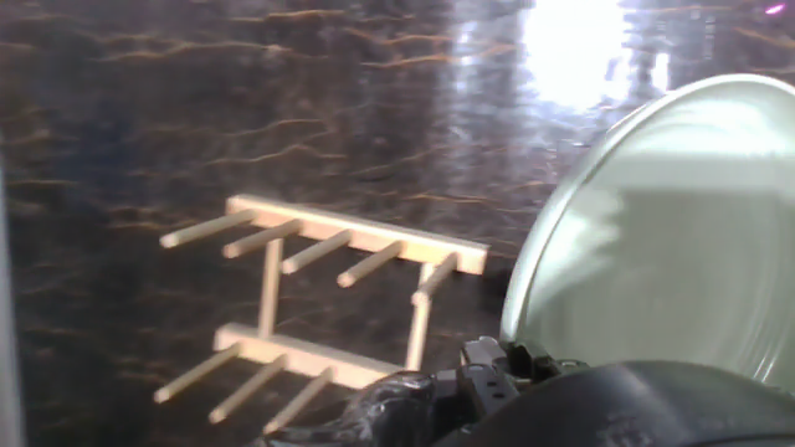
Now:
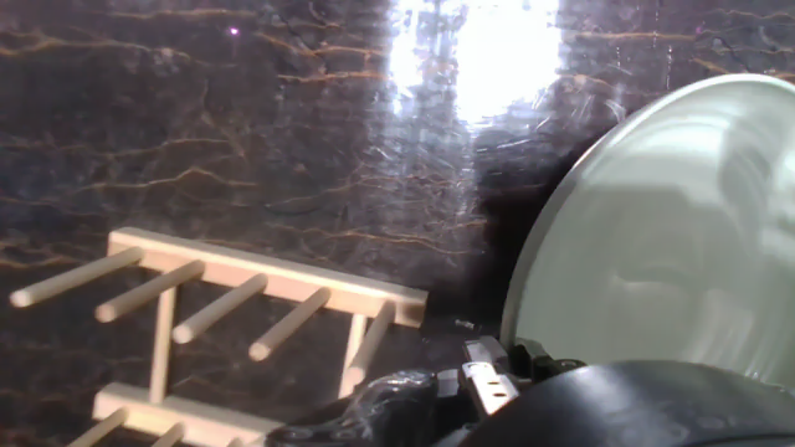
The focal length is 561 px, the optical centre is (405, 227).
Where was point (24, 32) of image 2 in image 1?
[165, 38]
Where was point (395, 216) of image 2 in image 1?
[460, 180]
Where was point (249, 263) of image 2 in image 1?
[337, 221]
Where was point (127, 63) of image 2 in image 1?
[242, 59]
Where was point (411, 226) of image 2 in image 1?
[474, 188]
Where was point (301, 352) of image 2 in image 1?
[381, 298]
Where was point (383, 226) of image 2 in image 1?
[449, 189]
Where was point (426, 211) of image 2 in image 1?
[487, 175]
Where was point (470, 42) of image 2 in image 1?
[525, 25]
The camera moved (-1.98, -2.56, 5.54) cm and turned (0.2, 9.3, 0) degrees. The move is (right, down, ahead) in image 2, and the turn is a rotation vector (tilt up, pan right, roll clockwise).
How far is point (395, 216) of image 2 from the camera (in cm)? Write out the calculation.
In image 1: (460, 180)
Lens distortion: small
Without the rotation = (460, 180) rotated by (-0.2, -9.3, 0) degrees = (369, 182)
Shift in y = 182 - 216 = -34 px
Pixels from centre = 182 - 227 = -45 px
Depth = (focal length * move down - pixels from centre * move ahead) / shift = (561 * (-2.56) - (-45) * 5.54) / (-34) = (-1436.16 - (-249.3)) / (-34) = -1186.86 / (-34) = 34.9 cm
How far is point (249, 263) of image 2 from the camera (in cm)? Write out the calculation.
In image 1: (337, 221)
Lens distortion: small
Without the rotation = (337, 221) rotated by (-0.2, -9.3, 0) degrees = (242, 223)
Shift in y = 223 - 263 = -40 px
Pixels from centre = 223 - 227 = -4 px
Depth = (focal length * move down - pixels from centre * move ahead) / shift = (561 * (-2.56) - (-4) * 5.54) / (-40) = (-1436.16 - (-22.16)) / (-40) = -1414 / (-40) = 35.4 cm
